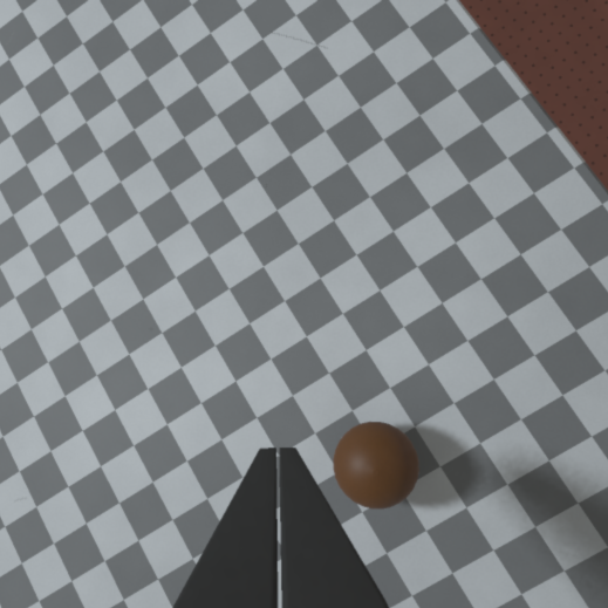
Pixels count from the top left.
(1) How far past the fingertips, in the pointing direction, is the ball? (Unit: cm) Number only.
Solution: 2.2
(2) Is the gripper lined up with the surface at (x=245, y=60) to within 4 centimetres?
Solution: No.
(3) pointing at the ball: required horizontal and vertical move
(Unit: cm) Number only. Use signs: + is right and down.
Solution: +3.1, +2.4
(4) How far is the surface at (x=28, y=42) laterally from where the fingertips are? (Unit: cm) Number only. Positive means right.
Solution: -11.3
(5) How far away along the pointing direction is the surface at (x=245, y=60) from the gripper fingertips? (Unit: cm) Number only.
Solution: 14.5
